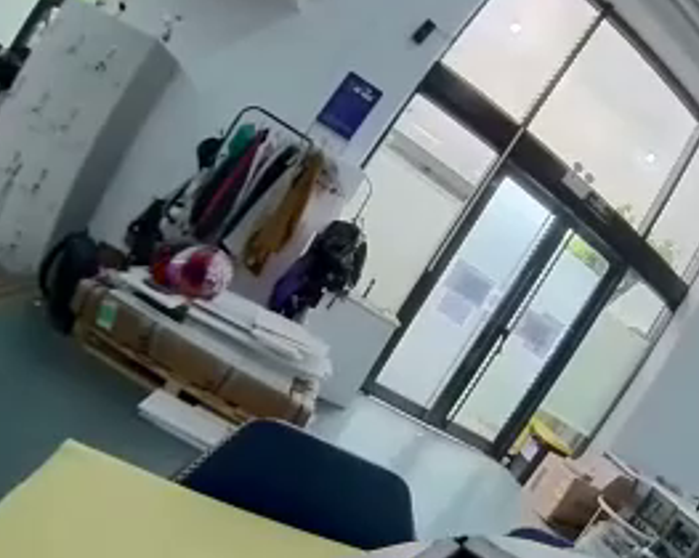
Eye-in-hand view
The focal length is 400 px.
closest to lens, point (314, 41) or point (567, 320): point (314, 41)
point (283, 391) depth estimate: 1.97 m
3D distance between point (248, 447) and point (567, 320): 3.77 m
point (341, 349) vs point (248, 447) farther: point (341, 349)
